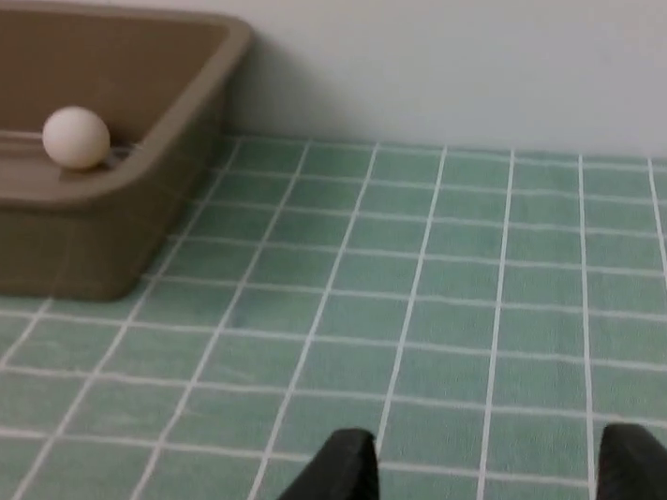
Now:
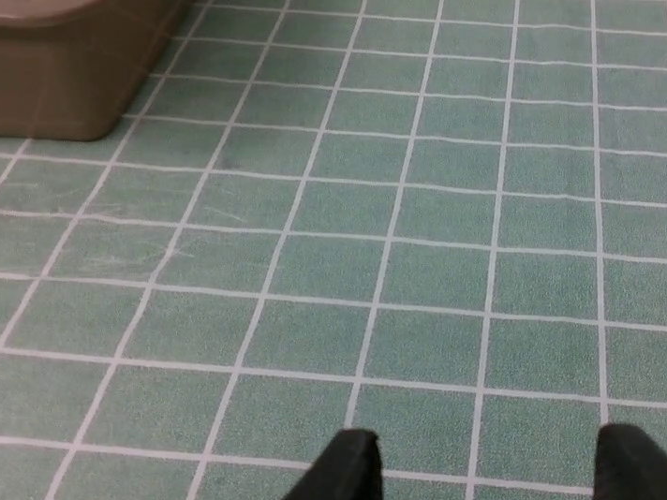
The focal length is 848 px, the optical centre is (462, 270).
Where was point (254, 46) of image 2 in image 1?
[266, 210]
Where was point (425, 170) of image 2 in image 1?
[424, 330]
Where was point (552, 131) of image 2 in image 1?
[543, 293]
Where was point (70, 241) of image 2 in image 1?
[86, 399]
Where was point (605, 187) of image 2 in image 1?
[594, 348]
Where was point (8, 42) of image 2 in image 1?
[43, 215]
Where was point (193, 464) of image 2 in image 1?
out of view
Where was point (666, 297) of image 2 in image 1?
hidden
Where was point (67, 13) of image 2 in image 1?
[101, 192]
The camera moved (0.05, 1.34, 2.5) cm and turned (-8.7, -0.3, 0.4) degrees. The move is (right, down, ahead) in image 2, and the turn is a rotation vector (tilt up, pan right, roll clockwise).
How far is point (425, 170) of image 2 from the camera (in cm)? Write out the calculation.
Match in image 1: (424, 330)
Lens distortion: small
Without the rotation = (424, 330) rotated by (8.7, 0.3, -0.4) degrees = (428, 201)
Parallax in y = 201 − 170 = 31 px
Pixels from centre = 201 − 270 = -69 px
Depth = (focal length × move down − pixels from centre × move ahead) / parallax = (848 × 1.34 − (-69) × 2.5) / 31 = (1136.32 − (-172.5)) / 31 = 1308.82 / 31 = 42.2 cm
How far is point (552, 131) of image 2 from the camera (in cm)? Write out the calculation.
Match in image 1: (543, 293)
Lens distortion: small
Without the rotation = (543, 293) rotated by (8.7, 0.3, -0.4) degrees = (548, 163)
Parallax in y = 163 − 131 = 32 px
Pixels from centre = 163 − 270 = -107 px
Depth = (focal length × move down − pixels from centre × move ahead) / parallax = (848 × 1.34 − (-107) × 2.5) / 32 = (1136.32 − (-267.5)) / 32 = 1403.82 / 32 = 43.9 cm
